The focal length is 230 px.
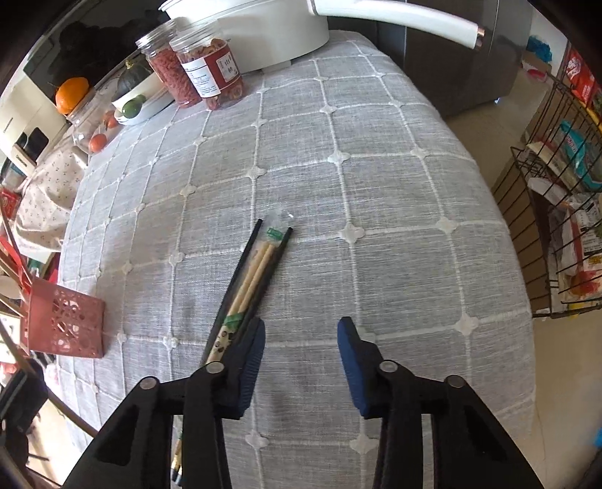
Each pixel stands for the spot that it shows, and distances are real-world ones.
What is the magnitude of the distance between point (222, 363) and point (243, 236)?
0.11 meters

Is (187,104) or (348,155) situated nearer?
(348,155)

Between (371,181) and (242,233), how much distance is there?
105 mm

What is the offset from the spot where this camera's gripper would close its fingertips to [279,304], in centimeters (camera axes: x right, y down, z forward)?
(-1.6, -1.1, 2.0)

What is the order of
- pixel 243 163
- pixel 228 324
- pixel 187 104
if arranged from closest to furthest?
pixel 228 324 < pixel 243 163 < pixel 187 104

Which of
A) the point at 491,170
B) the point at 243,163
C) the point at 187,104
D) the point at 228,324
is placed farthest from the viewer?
the point at 491,170

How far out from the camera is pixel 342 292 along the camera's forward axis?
0.14 m

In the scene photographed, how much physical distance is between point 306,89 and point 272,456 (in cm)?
34.2

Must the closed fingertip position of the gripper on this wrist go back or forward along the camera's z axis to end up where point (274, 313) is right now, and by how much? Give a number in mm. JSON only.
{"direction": "forward", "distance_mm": 19}

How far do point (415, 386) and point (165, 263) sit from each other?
0.655 ft

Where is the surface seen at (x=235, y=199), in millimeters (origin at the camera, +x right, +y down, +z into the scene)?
(-55, -53, 181)

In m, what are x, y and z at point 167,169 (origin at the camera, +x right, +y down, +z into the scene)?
(-0.153, -0.108, 0.214)

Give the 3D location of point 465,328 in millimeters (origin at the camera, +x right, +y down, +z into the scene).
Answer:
(104, 41, 117)

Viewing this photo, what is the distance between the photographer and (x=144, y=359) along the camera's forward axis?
15.6cm

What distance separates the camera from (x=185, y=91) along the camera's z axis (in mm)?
223

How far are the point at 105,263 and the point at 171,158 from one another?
14.7cm

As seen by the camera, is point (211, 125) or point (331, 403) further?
point (211, 125)

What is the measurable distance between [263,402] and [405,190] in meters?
0.18

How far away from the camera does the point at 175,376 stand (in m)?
0.15

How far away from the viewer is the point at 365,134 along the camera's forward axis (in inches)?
6.92

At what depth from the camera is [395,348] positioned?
0.13 meters

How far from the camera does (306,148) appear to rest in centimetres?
18.2

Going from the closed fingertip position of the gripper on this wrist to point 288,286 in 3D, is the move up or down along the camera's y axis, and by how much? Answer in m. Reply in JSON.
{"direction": "up", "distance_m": 0.022}

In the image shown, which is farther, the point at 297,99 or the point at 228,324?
the point at 297,99

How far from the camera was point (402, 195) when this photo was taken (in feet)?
0.50

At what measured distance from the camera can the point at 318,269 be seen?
0.15m

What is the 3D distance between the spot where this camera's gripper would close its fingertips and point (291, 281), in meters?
0.04
